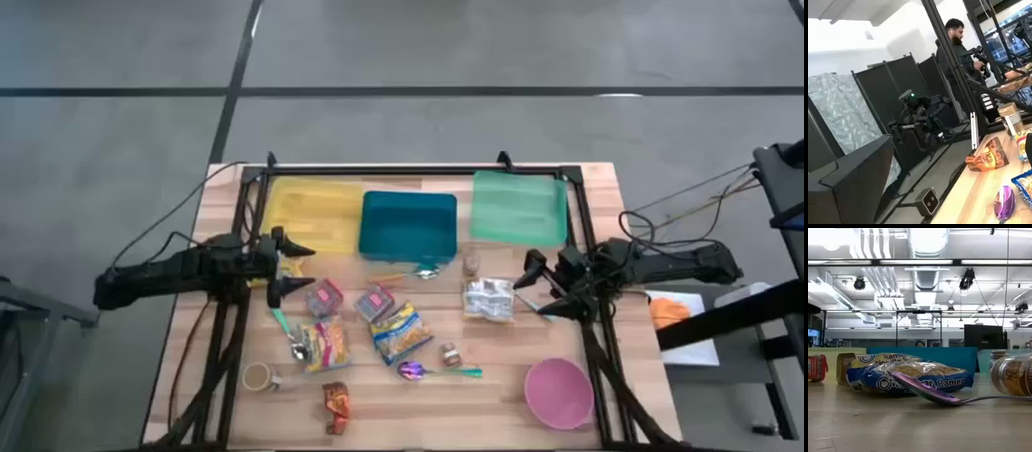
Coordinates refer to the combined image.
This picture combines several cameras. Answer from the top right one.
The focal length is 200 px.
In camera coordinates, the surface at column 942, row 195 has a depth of 52.9 centimeters.
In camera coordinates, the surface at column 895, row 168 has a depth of 321.5 centimeters.
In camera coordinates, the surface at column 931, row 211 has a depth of 46.0 centimeters.
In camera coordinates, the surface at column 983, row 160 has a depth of 53.6 centimeters.
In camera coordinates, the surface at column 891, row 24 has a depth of 411.7 centimeters.
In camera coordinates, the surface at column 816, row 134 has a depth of 240.1 centimeters.
